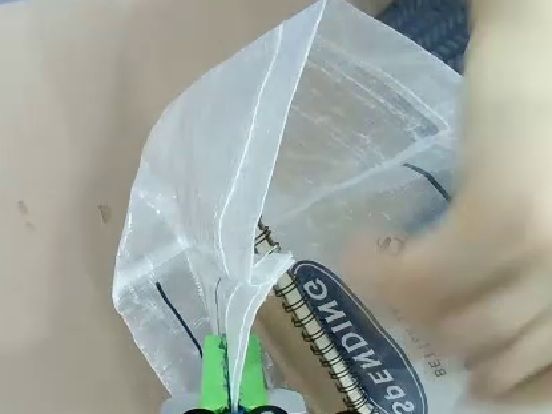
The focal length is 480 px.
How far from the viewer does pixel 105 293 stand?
0.32m

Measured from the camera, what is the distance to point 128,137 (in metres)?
0.35

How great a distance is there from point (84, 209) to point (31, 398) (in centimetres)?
14.0

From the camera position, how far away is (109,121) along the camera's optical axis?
351 millimetres

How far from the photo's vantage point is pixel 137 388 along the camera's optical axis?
31.5 cm

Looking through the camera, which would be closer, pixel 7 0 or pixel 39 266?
pixel 39 266

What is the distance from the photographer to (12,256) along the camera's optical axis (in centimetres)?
29.9

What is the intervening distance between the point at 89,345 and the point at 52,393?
0.144 ft

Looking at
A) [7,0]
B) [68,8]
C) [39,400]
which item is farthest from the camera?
[7,0]

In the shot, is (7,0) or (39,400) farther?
(7,0)

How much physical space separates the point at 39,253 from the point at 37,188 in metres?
0.05

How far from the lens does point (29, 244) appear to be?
307mm

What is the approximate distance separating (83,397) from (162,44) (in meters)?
0.28

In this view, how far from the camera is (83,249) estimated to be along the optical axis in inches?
12.68

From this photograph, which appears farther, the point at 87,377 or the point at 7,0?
the point at 7,0

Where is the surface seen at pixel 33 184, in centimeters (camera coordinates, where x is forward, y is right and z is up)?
(31.6, -17.4, 1.9)

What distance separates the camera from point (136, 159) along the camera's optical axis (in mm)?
354

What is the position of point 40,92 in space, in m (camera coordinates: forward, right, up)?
(0.331, -0.178, 0.091)

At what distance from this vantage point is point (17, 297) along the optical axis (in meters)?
0.29

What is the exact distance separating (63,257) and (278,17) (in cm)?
29.3

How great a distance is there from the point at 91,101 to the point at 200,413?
0.30 m

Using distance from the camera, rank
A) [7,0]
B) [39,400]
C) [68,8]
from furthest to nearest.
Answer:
[7,0], [68,8], [39,400]

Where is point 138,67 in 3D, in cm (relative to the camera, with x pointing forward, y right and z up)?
(37.0, -11.0, 11.5)
